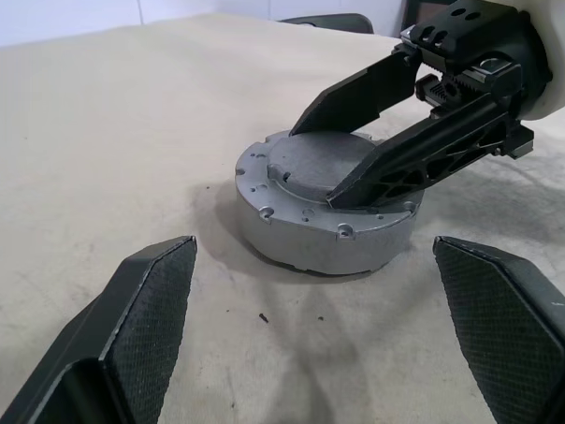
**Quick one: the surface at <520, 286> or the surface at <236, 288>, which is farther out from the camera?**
the surface at <236, 288>

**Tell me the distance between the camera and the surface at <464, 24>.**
15.0 centimeters

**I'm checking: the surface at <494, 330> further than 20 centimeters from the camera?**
nope

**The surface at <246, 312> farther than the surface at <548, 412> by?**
9.4 centimeters

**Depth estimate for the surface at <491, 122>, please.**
13.9 centimeters

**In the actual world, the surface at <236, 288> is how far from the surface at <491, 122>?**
12.3 centimeters

